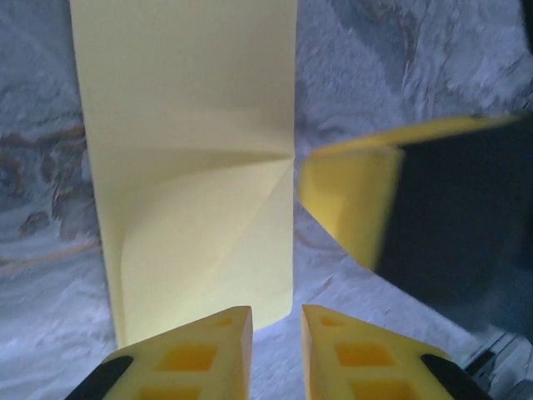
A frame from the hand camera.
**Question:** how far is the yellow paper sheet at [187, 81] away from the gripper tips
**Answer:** About 0.101 m

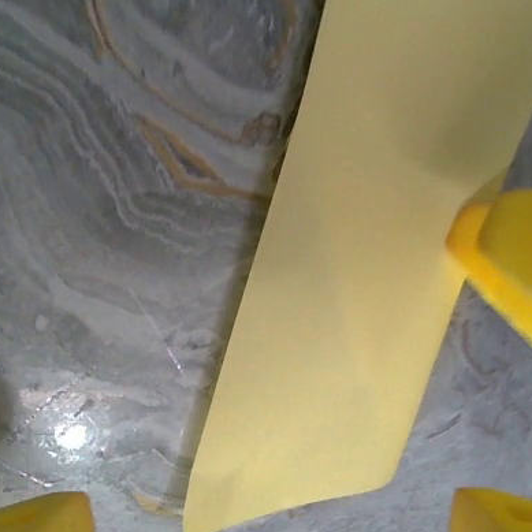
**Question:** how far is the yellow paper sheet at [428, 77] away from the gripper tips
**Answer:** About 0.112 m

